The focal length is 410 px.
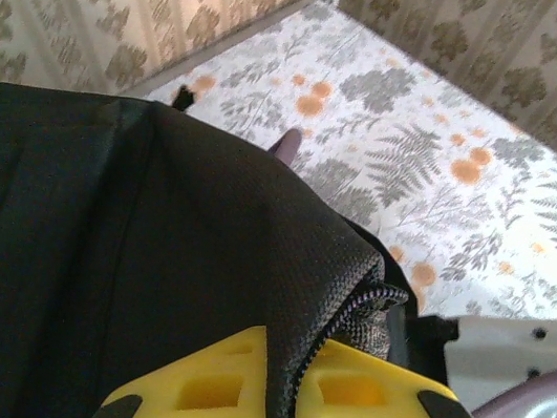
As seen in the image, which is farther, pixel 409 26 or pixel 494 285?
pixel 409 26

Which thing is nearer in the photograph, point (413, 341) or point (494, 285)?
point (413, 341)

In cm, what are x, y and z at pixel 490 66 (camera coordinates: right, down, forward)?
(34.3, -23.0, 65.5)

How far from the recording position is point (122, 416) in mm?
60

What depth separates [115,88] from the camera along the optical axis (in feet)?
1.943

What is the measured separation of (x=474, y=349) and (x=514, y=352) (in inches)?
0.66

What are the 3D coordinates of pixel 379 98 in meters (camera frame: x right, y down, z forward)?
(0.154, -0.170, 0.624)

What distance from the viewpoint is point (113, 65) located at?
562 mm

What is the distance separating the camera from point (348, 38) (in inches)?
27.17

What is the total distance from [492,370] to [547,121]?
0.605 m

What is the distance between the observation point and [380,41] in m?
0.694

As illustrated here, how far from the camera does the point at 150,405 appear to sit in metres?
0.062

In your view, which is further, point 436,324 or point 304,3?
point 304,3

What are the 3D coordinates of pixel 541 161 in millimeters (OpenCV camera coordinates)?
(380, -69, 589)

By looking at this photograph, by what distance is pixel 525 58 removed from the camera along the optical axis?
60.9 cm

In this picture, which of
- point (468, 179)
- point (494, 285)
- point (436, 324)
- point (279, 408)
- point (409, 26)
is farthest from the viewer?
point (409, 26)

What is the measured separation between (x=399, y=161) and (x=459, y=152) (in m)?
0.095

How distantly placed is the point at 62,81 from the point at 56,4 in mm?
101

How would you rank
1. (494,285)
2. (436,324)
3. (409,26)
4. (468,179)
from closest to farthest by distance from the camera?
(436,324), (494,285), (468,179), (409,26)

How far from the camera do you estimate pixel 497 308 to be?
47.0 centimetres

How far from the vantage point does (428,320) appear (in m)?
0.209

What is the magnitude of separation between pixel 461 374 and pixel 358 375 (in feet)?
0.466

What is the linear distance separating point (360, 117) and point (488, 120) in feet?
0.659
